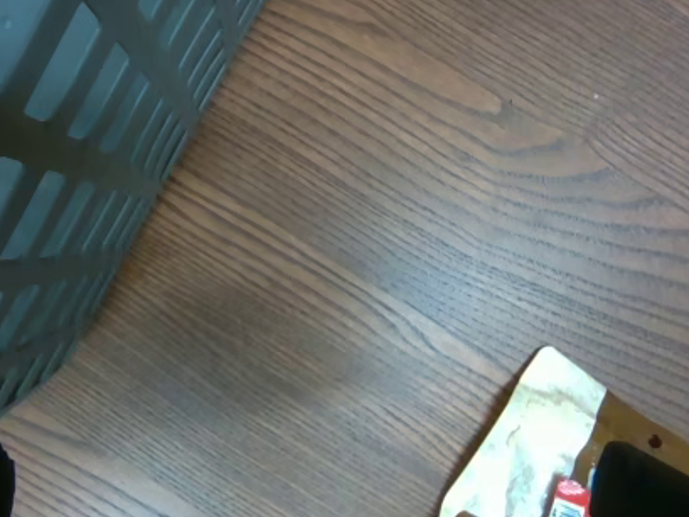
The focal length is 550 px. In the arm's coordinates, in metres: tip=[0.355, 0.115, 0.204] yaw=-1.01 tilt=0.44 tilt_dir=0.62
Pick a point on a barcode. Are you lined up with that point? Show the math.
Barcode: pixel (563, 512)
Spot straight below the gripper: (300, 334)
Gap right in the image ~ 0.138 m
Gap up in the image ~ -0.089 m
Image right, in the arm's axes = (cos(yaw), sin(yaw)) = (cos(-1.01), sin(-1.01)) = (0.532, -0.847)
Image up, in the arm's axes = (-sin(yaw), cos(yaw)) = (0.847, 0.532)
Move = gap right * image right + gap up * image up = 0.138 * (0.532, -0.847) + (-0.089) * (0.847, 0.532) = (-0.002, -0.164) m
New position = tip + move = (0.355, 0.115) + (-0.002, -0.164) = (0.353, -0.049) m
Length of the move = sqrt((-0.002)**2 + (-0.164)**2) = 0.164 m
Lined up (within 0.02 m)? 0.164 >= 0.02, so no
